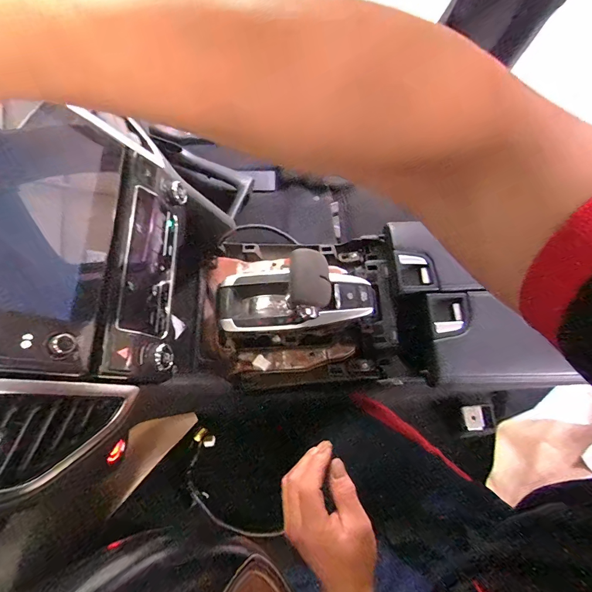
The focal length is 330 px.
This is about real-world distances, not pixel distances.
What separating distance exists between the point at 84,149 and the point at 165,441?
0.673 metres

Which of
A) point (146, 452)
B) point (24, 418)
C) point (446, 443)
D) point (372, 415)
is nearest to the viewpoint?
point (24, 418)

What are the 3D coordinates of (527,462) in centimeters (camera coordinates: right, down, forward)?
(57.1, 40.9, 82.5)

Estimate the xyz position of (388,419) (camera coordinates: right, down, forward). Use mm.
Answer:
(178, 238, 644)

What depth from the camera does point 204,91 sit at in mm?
162

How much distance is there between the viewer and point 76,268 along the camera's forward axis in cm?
27.9

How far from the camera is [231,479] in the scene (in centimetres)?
78.9

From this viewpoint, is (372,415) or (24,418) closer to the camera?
(24,418)

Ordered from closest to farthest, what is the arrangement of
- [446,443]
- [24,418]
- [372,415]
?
[24,418] → [372,415] → [446,443]

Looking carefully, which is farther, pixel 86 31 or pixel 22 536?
pixel 22 536

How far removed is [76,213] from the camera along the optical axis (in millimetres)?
291

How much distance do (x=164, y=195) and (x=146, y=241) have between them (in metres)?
0.065

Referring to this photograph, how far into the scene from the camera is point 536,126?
0.493 feet

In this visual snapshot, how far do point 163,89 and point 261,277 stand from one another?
1.079 ft

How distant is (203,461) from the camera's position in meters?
0.797

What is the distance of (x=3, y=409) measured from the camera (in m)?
0.235

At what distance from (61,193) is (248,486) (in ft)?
2.414

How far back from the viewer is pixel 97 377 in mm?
279

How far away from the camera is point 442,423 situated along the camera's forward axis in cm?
83.1

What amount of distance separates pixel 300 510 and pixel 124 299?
0.840 feet

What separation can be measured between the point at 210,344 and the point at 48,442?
0.262m

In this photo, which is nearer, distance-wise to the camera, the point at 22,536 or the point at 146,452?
the point at 22,536

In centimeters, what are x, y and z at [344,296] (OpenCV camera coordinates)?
(6.7, 0.1, 46.6)
